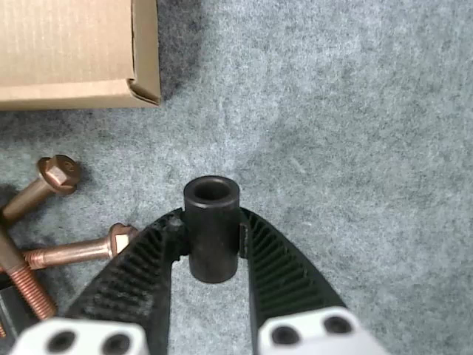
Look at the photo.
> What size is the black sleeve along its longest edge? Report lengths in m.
0.041 m
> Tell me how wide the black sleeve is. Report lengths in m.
0.018 m
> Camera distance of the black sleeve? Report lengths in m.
0.110 m
